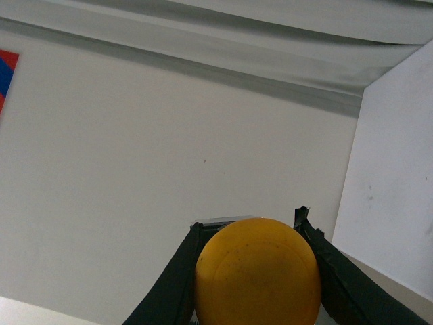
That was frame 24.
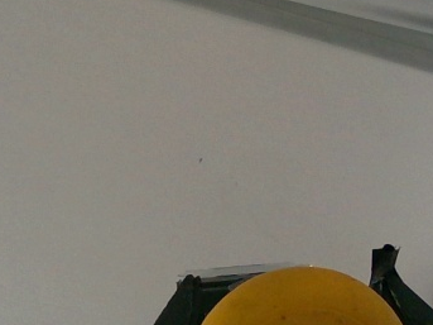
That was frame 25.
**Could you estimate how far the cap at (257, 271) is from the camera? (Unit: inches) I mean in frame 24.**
Approx. 2.9 in

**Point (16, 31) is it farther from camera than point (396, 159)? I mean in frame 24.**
Yes

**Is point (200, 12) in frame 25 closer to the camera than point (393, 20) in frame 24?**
No

